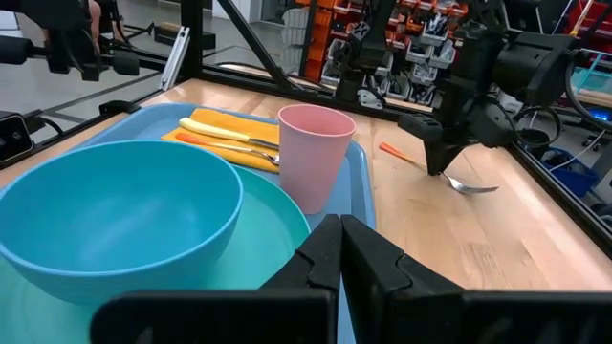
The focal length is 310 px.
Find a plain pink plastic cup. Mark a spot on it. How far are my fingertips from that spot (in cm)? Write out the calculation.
Where the fingertips would meet: pixel (337, 226), depth ~ 10.9 cm
Plain pink plastic cup: pixel (316, 149), depth ~ 29.2 cm
Forward = object depth - fingertip depth = 29.2 - 10.9 = 18.3 cm
Right of the fingertips ~ -0.2 cm
Down from the fingertips ~ -4.1 cm
Distance = sqrt(forward**2 + right**2 + down**2) = sqrt(18.3**2 + (-0.2)**2 + (-4.1)**2) = 18.8 cm
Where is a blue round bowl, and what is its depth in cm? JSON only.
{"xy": [120, 214], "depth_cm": 26.5}
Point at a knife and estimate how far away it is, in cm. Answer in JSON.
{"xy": [196, 127], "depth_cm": 45.2}
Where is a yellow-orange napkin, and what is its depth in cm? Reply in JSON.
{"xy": [262, 130], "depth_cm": 49.0}
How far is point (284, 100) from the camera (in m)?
0.677
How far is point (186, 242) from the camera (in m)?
0.269
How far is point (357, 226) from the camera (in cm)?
9.1
